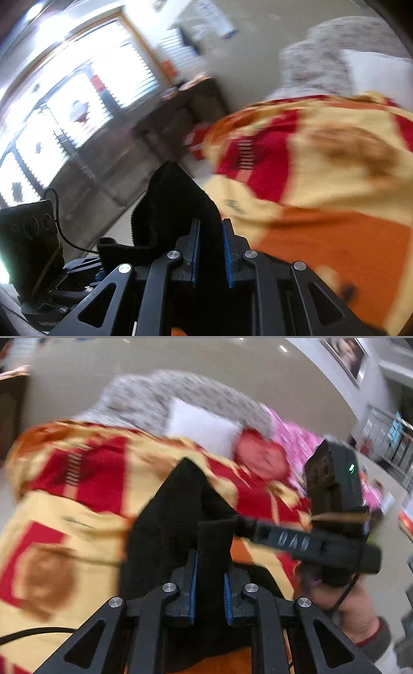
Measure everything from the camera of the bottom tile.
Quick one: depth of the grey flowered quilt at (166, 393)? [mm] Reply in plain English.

In this image, the depth of the grey flowered quilt at (166, 393) is roughly 815 mm.

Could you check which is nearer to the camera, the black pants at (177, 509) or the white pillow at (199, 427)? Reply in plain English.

Between the black pants at (177, 509) and the white pillow at (199, 427), the one closer to the camera is the black pants.

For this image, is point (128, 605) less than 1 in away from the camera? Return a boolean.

false

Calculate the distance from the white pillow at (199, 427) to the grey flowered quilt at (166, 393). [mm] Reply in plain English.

The grey flowered quilt at (166, 393) lies at a distance from the white pillow at (199, 427) of about 302 mm.

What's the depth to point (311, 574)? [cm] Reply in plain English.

Point (311, 574) sits 11.0 cm from the camera.

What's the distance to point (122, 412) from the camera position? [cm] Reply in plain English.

Seen from the camera, point (122, 412) lies at a depth of 78.1 cm.

